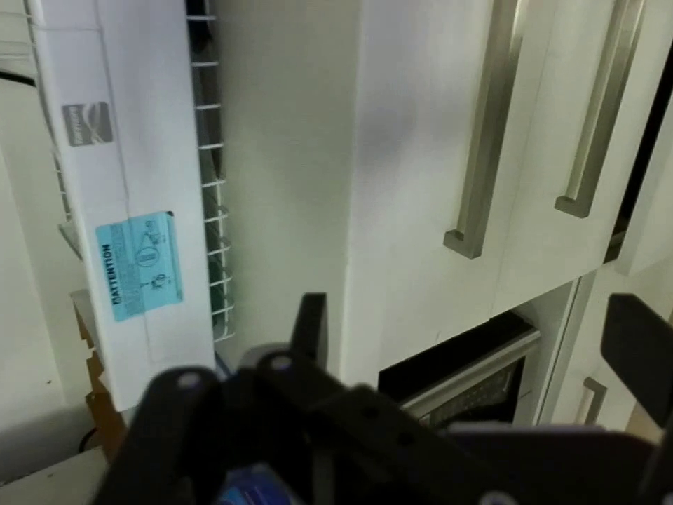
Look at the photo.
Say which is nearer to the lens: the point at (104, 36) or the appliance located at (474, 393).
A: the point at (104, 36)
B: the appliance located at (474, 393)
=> A: the point at (104, 36)
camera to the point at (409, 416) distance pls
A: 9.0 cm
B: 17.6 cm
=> A: 9.0 cm
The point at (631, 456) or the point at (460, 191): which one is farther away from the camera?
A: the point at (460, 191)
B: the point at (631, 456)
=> A: the point at (460, 191)
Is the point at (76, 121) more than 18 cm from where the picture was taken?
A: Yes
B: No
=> A: Yes
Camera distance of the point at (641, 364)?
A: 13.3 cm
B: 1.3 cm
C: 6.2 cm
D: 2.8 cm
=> A: 13.3 cm
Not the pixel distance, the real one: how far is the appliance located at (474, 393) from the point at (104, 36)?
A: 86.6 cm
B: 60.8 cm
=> B: 60.8 cm
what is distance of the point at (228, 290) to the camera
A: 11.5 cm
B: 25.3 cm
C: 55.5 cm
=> C: 55.5 cm
